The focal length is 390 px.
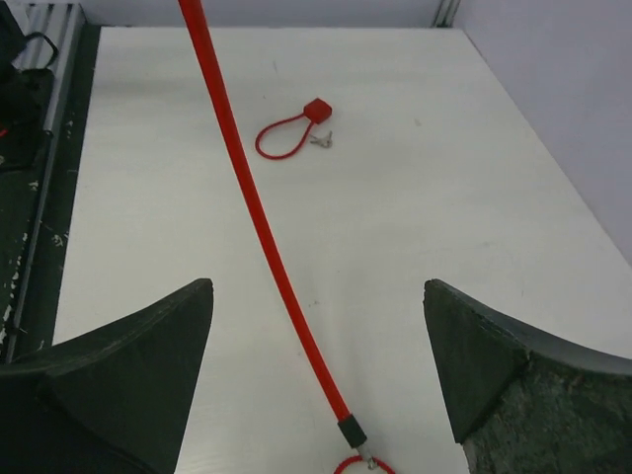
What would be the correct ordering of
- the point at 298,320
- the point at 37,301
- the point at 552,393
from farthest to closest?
the point at 37,301
the point at 298,320
the point at 552,393

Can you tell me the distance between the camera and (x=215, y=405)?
0.36m

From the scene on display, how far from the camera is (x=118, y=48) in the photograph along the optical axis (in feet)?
2.07

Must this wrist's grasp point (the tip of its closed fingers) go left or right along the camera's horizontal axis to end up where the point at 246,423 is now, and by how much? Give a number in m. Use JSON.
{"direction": "left", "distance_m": 0.067}

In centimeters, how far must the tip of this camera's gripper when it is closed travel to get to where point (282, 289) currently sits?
20.0

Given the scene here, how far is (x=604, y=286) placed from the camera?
1.610 feet

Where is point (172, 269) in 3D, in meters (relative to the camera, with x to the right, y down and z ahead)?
(-0.164, 0.031, 0.430)

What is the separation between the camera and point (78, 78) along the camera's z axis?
0.58 metres

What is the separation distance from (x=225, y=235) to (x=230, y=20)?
534 millimetres

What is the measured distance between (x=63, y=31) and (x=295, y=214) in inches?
20.83

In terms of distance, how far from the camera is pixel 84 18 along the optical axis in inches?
27.17

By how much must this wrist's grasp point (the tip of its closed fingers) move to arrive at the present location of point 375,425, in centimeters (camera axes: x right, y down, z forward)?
(5.4, 15.7, 21.7)

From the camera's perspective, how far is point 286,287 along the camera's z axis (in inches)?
13.58

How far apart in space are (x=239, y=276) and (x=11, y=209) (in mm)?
277

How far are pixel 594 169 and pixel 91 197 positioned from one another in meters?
0.69

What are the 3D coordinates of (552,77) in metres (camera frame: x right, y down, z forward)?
(0.369, -0.260, 0.605)

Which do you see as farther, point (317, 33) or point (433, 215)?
point (317, 33)

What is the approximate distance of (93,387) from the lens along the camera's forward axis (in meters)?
0.07

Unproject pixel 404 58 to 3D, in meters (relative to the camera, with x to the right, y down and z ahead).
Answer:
(0.160, -0.344, 0.724)

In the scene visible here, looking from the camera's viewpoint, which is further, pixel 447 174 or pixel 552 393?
pixel 447 174

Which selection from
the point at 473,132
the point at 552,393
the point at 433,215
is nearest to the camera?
the point at 552,393

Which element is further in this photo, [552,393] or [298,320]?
[298,320]

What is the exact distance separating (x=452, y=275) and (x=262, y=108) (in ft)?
1.22

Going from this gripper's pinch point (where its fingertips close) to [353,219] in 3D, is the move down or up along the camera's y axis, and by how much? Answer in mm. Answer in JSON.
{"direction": "up", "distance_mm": 46}

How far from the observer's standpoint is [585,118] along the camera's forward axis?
56.0 centimetres

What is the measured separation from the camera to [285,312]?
1.371 feet

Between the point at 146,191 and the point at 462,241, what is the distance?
1.340ft
